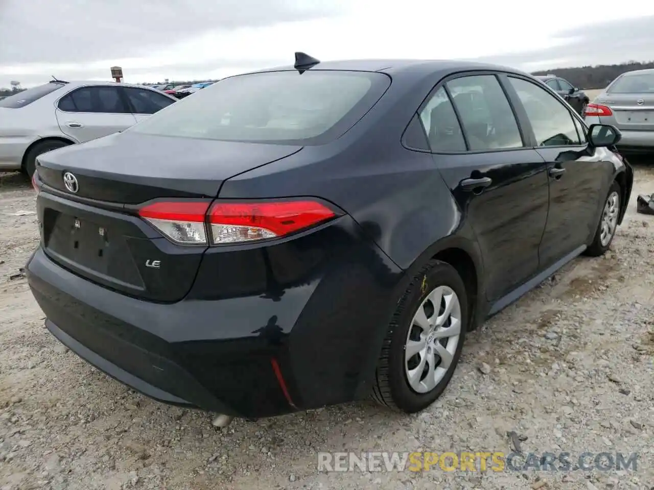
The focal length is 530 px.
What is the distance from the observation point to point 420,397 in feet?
7.91

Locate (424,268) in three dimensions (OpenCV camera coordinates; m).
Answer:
(0.41, 0.10, 2.22)

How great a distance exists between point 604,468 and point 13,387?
2761 millimetres

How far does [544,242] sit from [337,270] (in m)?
1.92

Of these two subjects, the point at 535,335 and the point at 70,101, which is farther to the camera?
the point at 70,101

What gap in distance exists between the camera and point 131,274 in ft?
6.25

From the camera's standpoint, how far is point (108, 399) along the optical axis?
2.58 meters

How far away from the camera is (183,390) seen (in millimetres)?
1850

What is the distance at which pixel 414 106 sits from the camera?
2340 millimetres

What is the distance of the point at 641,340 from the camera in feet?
10.2

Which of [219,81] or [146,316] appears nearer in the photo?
[146,316]

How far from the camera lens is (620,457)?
7.21 feet

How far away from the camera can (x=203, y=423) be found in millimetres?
2443

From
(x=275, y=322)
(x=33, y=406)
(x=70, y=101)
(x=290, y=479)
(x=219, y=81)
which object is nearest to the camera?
(x=275, y=322)

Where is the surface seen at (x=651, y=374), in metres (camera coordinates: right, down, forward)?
(1.68, 0.67, 2.76)

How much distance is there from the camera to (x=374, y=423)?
2434mm

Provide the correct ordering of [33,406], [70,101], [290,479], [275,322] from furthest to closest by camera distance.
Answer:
[70,101], [33,406], [290,479], [275,322]

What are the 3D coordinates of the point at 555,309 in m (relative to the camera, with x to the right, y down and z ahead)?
(1.52, 0.43, 3.53)

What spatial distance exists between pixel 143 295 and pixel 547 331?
95.9 inches

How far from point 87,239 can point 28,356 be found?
1318 mm

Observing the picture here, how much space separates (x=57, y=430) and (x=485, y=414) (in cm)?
194

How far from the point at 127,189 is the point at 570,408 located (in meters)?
2.18
